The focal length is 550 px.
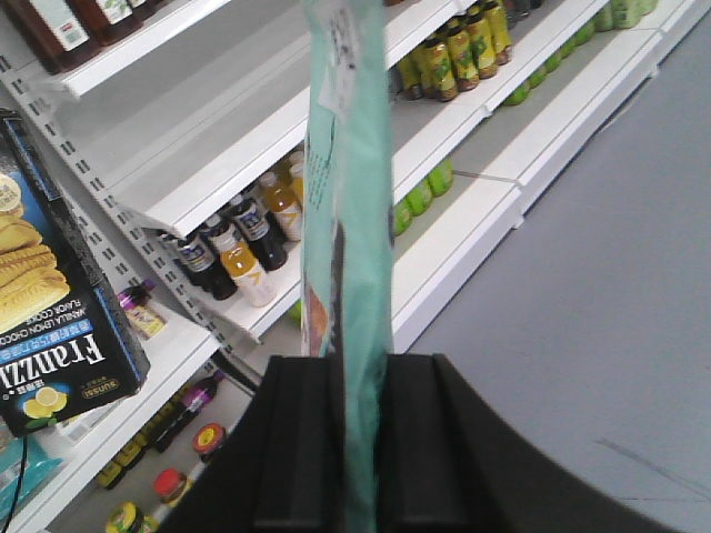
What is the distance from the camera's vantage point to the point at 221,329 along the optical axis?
1.49 metres

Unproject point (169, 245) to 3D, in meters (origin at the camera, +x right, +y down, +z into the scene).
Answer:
(-0.447, -0.007, 1.317)

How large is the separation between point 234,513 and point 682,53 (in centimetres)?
245.6

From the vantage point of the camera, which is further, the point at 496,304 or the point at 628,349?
the point at 496,304

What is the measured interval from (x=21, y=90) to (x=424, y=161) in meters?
0.97

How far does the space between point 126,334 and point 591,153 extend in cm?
181.2

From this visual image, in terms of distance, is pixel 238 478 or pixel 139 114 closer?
pixel 238 478

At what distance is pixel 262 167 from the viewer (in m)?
1.12

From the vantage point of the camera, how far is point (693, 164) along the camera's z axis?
1.61m

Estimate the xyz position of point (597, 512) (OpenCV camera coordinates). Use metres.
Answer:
(0.030, 0.033, 0.069)

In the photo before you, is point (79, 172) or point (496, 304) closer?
point (79, 172)

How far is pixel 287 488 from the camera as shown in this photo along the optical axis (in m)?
0.08

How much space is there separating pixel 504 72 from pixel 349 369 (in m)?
1.78

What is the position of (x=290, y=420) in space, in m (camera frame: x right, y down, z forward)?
(-0.011, 0.029, 0.093)

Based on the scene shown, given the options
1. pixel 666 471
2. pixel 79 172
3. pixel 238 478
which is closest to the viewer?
pixel 238 478

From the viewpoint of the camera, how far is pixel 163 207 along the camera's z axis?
3.690 feet

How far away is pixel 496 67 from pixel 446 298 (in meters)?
0.75

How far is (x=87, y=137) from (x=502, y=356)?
3.655ft

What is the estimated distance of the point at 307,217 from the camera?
0.528 feet

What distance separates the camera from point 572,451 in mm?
1179

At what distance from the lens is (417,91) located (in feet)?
5.96

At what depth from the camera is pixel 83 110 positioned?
1195 millimetres

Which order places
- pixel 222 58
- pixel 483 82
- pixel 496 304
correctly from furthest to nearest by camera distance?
pixel 483 82 → pixel 496 304 → pixel 222 58
